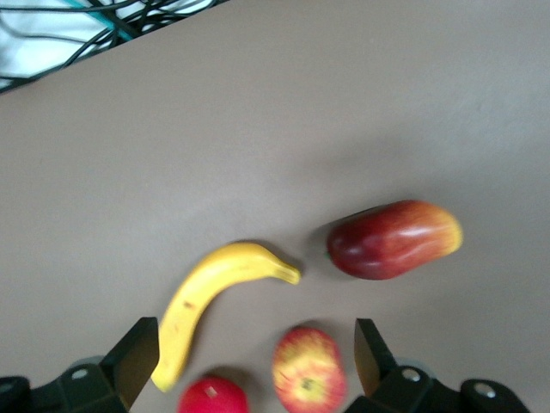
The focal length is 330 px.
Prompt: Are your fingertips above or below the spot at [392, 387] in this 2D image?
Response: Above.

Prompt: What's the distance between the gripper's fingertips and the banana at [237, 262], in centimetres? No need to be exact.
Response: ~15 centimetres.

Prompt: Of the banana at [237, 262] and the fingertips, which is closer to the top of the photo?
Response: The banana at [237, 262].

